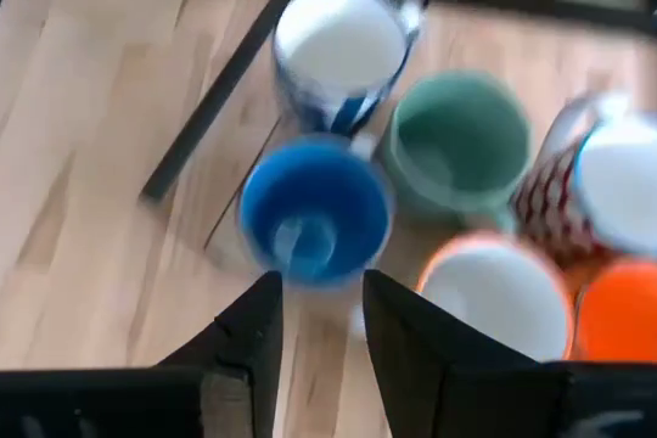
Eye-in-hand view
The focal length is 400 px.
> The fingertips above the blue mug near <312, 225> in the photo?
Nope.
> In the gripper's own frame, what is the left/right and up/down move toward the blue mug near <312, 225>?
The gripper should go 7 millimetres to the right and 61 millimetres down.
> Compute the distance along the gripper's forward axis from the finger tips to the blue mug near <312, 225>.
202 millimetres more.
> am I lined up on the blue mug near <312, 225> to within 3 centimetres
Nope
